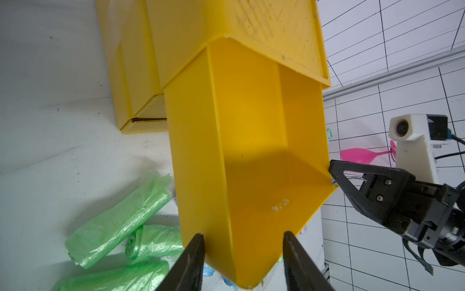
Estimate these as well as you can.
Seen from the wrist camera, the green roll at pixel (x=104, y=231) is offset from the fingertips by one hundred forty-six millimetres to the left.
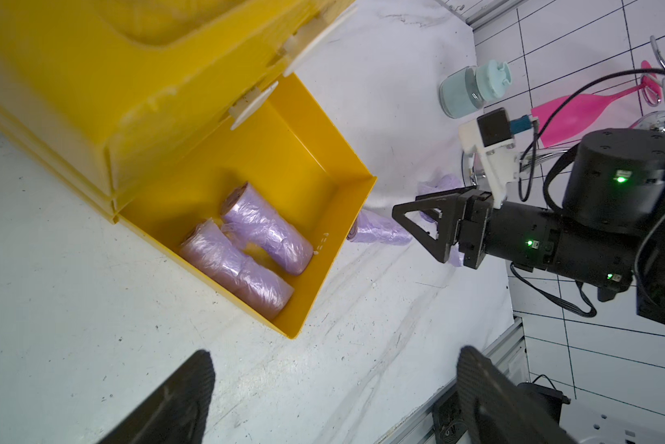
Seen from the wrist camera, the lilac roll at pixel (x=208, y=250) is offset from the fingertips by ninety-seven millimetres to the left.
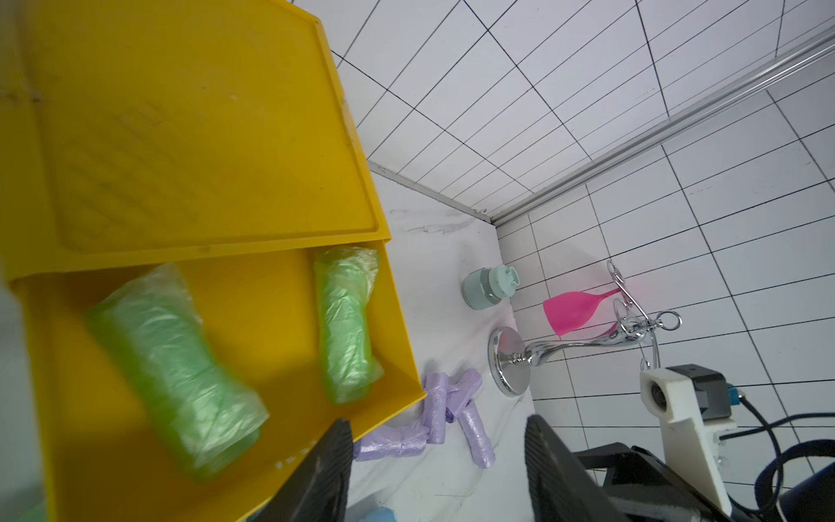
Seen from the wrist camera, the green roll at pixel (x=207, y=414) is offset from the fingertips by one hundred nineteen millimetres to the left.
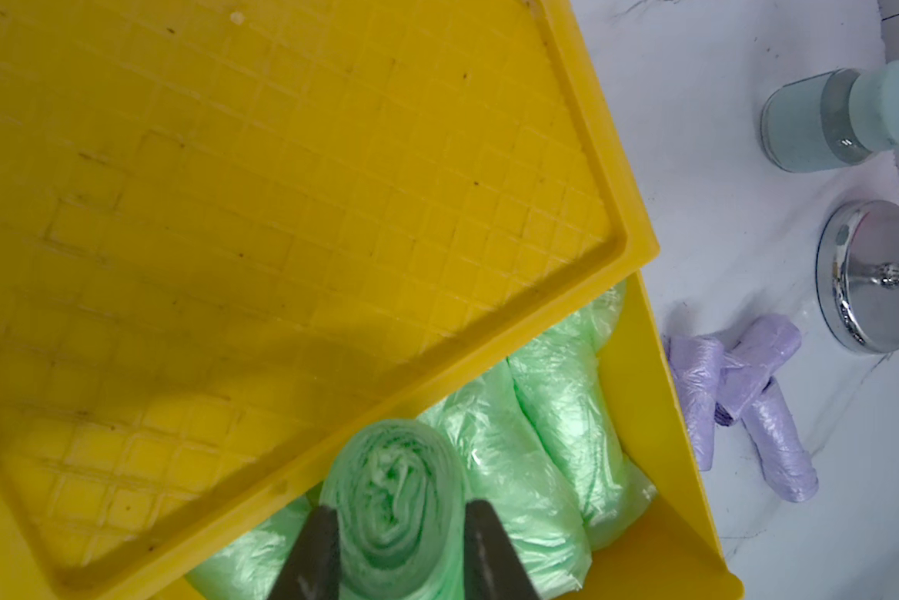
Seen from the wrist camera, the green roll at pixel (x=394, y=483) is offset from the fingertips by one millimetre to the right.
